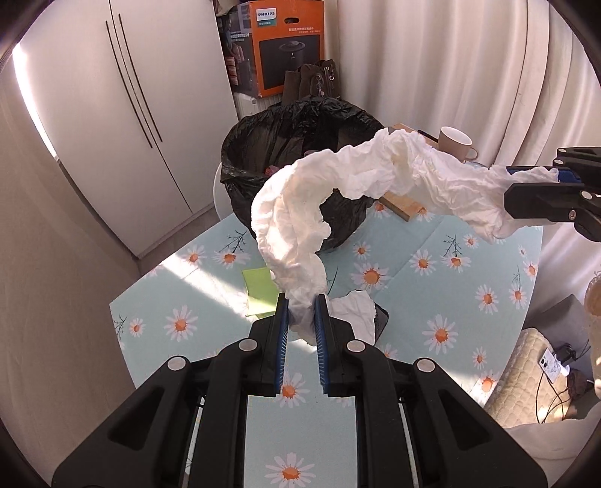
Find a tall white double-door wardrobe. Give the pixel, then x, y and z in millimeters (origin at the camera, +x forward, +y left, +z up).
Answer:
(124, 124), at (771, 856, 584)

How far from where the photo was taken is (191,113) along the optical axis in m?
1.001

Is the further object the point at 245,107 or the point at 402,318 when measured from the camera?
the point at 245,107

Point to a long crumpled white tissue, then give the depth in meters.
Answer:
(361,188), 0.119 meters

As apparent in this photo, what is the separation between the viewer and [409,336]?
0.301 metres

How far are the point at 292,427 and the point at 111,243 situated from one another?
1.301 metres

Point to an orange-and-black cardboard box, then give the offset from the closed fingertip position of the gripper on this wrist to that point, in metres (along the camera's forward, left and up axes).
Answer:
[289, 49], offset (0.695, 0.049, 0.978)

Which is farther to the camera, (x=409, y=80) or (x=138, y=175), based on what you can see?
(x=138, y=175)

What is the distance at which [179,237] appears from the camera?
139.7cm

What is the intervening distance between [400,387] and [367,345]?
0.021 metres

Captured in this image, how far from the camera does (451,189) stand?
0.326ft

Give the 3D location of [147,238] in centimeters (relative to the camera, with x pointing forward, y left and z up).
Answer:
(127.2, 98.8, 3.8)

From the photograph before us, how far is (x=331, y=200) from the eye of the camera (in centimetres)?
24.5

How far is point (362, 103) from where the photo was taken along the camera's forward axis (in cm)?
102.3

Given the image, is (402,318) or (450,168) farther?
(402,318)

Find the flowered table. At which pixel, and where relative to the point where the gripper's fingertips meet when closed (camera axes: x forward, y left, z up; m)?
(451,300), offset (0.193, -0.257, -0.062)

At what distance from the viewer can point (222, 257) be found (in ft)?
1.331

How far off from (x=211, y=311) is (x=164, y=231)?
1.264 m

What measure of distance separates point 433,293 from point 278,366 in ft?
1.159

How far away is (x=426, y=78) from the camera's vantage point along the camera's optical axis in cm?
67.7

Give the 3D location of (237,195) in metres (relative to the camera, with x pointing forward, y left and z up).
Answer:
(0.259, 0.073, 0.056)

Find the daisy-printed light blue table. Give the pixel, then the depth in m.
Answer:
[432,293], 0.336 m
